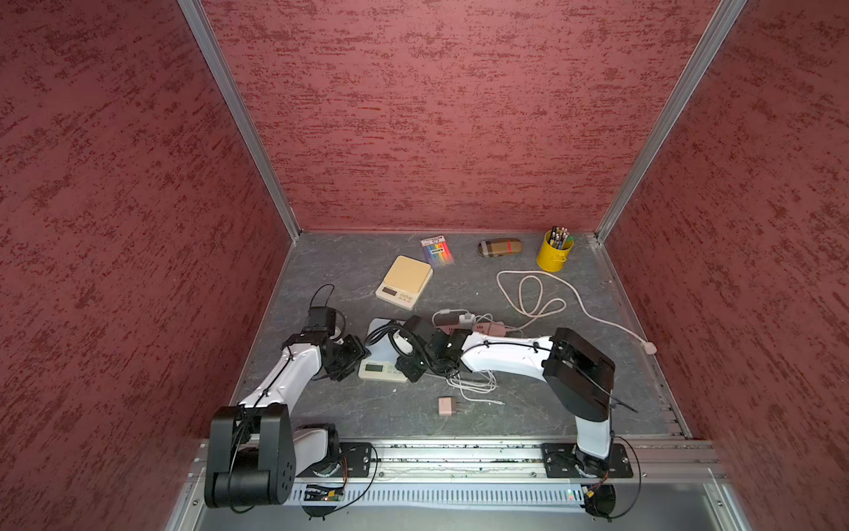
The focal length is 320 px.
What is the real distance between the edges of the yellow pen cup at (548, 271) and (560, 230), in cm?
17.9
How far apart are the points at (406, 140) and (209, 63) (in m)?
0.52
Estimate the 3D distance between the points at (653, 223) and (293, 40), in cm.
111.8
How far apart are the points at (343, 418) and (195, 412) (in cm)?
34.1
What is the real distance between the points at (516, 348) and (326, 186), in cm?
86.2
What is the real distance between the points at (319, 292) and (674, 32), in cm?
119.4
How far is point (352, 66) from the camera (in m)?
0.81
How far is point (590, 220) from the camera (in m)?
1.22
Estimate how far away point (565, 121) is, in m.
0.93
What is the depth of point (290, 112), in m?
0.91
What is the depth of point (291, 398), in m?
0.49
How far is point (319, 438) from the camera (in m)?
0.62
